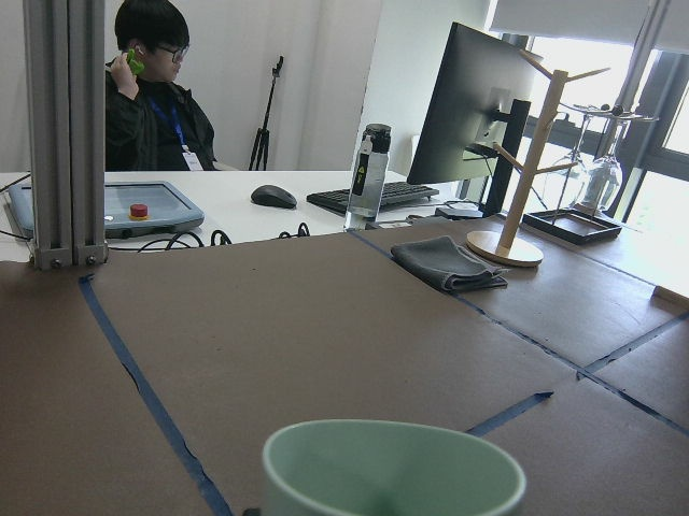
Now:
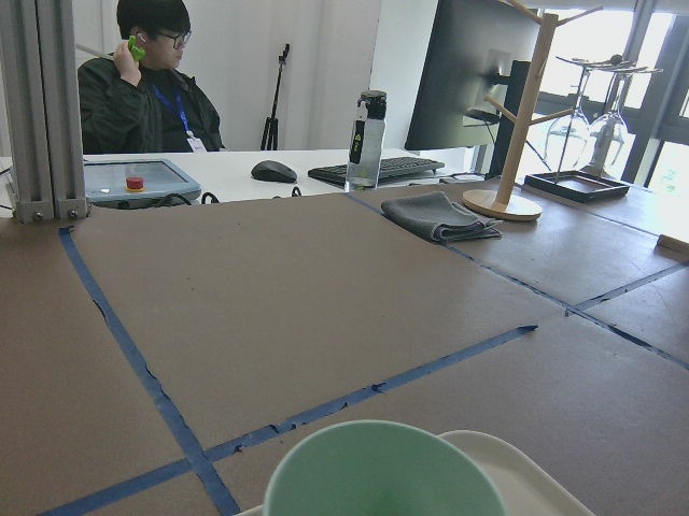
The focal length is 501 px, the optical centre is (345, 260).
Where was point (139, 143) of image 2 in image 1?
[134, 157]
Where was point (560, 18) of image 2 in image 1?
[569, 75]
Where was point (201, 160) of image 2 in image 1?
[200, 182]
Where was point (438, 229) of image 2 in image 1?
[450, 280]
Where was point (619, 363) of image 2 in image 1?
[632, 435]
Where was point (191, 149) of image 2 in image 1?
[186, 166]
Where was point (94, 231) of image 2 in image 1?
[112, 279]
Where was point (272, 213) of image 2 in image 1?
[285, 256]
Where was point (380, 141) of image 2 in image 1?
[383, 174]
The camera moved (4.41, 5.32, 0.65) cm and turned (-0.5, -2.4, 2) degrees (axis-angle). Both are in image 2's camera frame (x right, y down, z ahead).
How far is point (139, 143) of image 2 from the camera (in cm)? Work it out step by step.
Match in image 1: (134, 157)
Lens distortion: small
Without the rotation = (134, 157) rotated by (0.5, 2.4, -2) degrees = (154, 161)
Disparity in y = 161 - 143 = 18 px
Pixels from centre = 161 - 260 = -99 px
Depth = (focal length * move down - pixels from centre * move ahead) / disparity = (501 * 5.32 - (-99) * 0.65) / 18 = (2665.32 - (-64.35)) / 18 = 2729.67 / 18 = 151.6 cm
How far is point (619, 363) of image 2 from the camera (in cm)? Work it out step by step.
Match in image 1: (632, 435)
Lens distortion: small
Without the rotation = (632, 435) rotated by (0.5, 2.4, -2) degrees = (666, 424)
Disparity in y = 424 - 363 = 61 px
Pixels from centre = 424 - 260 = 164 px
Depth = (focal length * move down - pixels from centre * move ahead) / disparity = (501 * 5.32 - 164 * 0.65) / 61 = (2665.32 - 106.6) / 61 = 2558.72 / 61 = 41.9 cm
